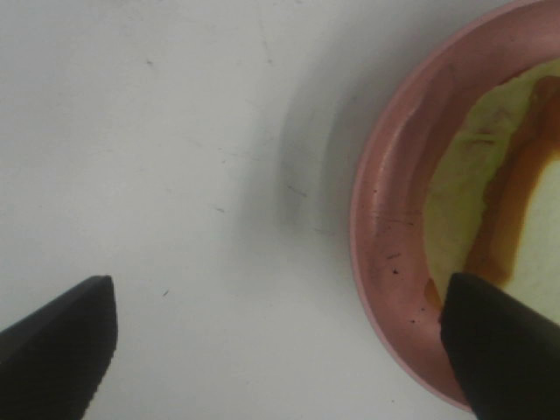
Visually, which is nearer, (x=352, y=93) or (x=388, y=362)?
(x=352, y=93)

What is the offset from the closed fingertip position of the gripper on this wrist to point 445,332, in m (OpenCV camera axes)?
(0.045, 0.007, 0.000)

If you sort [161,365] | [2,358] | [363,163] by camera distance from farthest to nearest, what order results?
[161,365] → [363,163] → [2,358]

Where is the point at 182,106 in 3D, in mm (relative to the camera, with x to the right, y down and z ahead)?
(-49, -44, 221)

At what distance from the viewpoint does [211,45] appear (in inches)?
8.53

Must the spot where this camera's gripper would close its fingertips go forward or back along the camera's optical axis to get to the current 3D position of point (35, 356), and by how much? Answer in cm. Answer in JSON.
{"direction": "back", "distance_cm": 3.8}

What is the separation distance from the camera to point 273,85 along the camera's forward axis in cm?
22.1

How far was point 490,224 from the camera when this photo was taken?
19.6 cm

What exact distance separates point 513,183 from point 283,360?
0.149m

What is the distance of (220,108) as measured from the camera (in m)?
0.222

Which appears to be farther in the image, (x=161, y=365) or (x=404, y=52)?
(x=161, y=365)

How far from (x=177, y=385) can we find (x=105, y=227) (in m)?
0.096

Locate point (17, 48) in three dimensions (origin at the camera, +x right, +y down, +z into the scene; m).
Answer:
(-0.128, -0.070, 0.214)

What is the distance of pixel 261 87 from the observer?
0.724ft

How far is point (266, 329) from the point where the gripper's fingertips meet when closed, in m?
0.129

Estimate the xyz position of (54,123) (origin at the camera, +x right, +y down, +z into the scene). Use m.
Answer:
(-0.113, -0.035, 0.220)

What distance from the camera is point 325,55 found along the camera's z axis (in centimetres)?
21.9

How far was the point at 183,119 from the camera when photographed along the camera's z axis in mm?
222

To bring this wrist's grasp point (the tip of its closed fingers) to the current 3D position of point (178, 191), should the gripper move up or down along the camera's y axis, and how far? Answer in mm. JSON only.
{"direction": "up", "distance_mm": 32}

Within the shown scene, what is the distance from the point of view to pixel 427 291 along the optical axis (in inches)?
9.09

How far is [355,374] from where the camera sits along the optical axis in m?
0.247

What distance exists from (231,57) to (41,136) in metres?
0.103

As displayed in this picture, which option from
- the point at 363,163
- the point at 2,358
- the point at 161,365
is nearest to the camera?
the point at 2,358

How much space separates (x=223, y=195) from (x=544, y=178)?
0.146 meters

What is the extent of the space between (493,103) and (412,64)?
0.043 metres

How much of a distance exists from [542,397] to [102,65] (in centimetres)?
21.6

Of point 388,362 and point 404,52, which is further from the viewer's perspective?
point 388,362
